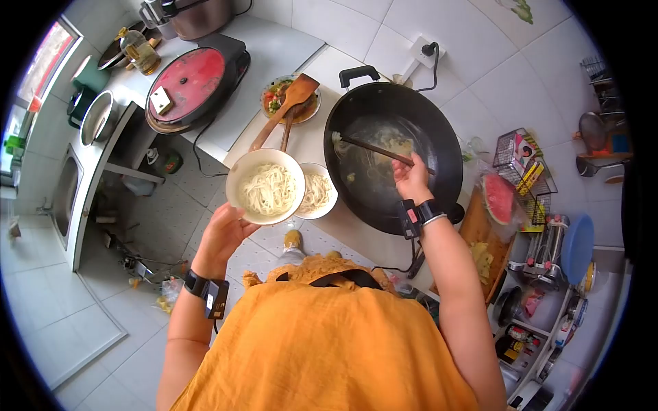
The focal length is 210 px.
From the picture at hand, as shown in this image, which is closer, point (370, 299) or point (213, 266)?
point (370, 299)

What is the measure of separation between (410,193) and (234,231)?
345 millimetres

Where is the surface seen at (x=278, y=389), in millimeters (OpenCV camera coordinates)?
(-36, 165, 140)

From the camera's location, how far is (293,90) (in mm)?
519

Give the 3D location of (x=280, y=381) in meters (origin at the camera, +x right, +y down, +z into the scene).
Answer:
(-0.035, 0.162, 0.148)

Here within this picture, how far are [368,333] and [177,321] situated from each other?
311 mm

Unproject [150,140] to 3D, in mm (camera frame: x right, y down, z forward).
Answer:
(-937, -398, 853)

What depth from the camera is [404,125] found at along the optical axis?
0.507 metres

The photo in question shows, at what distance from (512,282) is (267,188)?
1.037 m

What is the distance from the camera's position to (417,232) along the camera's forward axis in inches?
13.55

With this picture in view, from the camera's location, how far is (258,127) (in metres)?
0.575

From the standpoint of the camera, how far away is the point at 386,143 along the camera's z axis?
50.3cm

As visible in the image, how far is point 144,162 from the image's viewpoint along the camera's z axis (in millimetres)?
886

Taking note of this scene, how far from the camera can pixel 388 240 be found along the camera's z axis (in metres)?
0.601

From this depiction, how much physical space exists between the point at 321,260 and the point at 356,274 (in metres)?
0.106

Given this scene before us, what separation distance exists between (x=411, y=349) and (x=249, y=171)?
14.40 inches

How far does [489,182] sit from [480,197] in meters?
0.072

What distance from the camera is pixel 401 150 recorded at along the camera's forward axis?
51.3 centimetres

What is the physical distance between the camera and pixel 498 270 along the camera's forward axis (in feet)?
2.122
